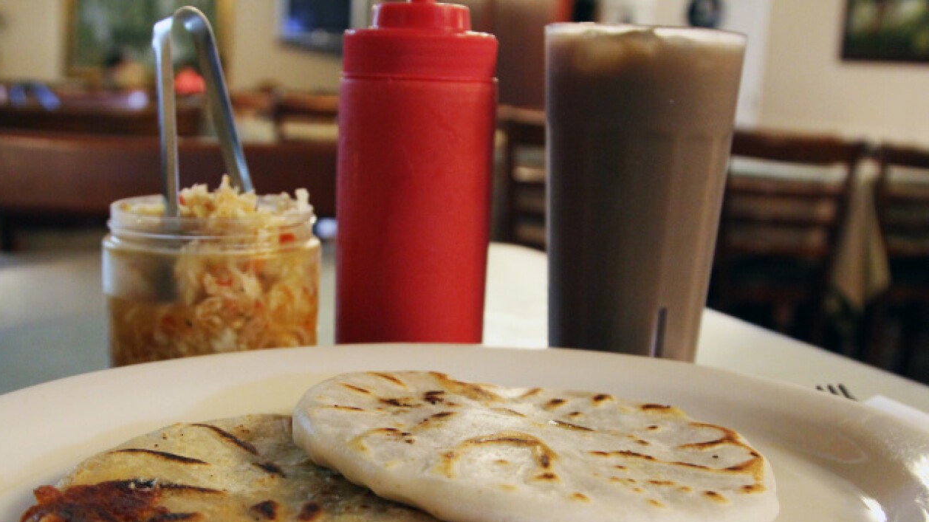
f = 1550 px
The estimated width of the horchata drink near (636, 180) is 7.9 cm.
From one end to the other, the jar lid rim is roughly 8.7 cm.
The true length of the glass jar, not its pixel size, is 9.3 cm.
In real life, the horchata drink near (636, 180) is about 14.8 cm long.
